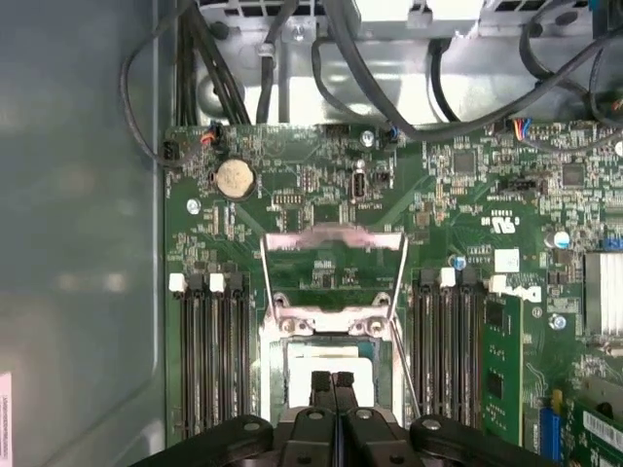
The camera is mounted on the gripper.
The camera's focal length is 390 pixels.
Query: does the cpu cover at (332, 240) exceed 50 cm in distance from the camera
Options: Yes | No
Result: No
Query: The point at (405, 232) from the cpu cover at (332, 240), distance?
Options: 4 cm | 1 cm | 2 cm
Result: 4 cm
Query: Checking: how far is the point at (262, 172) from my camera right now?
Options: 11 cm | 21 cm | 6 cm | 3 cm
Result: 21 cm
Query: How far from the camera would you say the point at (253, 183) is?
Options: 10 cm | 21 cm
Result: 21 cm
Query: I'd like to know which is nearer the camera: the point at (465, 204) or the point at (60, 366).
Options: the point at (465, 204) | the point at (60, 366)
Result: the point at (60, 366)
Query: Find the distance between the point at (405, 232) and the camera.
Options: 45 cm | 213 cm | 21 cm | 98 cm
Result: 21 cm
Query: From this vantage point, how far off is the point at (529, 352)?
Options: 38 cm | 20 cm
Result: 20 cm
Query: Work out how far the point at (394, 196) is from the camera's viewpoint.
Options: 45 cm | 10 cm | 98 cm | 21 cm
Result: 21 cm
